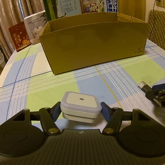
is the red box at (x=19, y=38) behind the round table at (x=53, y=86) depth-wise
yep
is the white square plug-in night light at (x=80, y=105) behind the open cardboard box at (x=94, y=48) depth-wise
nope
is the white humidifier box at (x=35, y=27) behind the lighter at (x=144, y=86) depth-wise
yep
